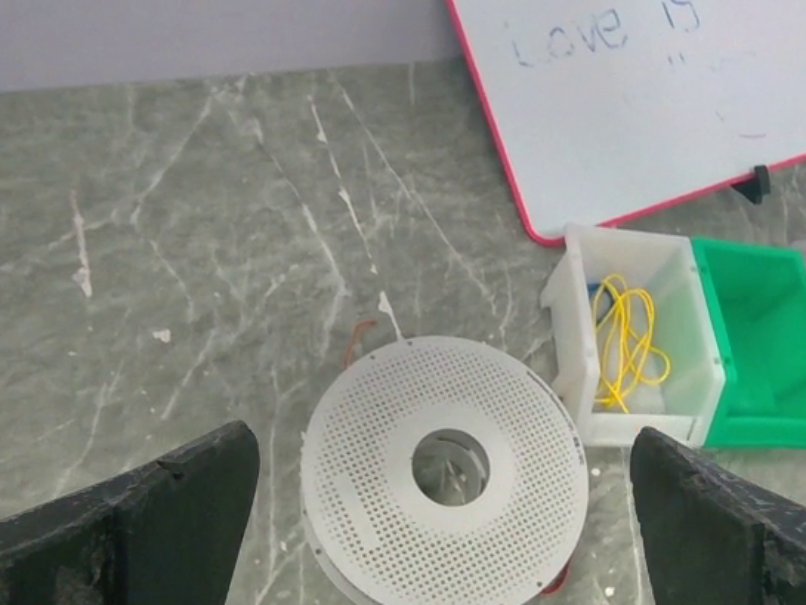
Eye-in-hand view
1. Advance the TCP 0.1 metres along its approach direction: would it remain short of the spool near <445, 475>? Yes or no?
yes
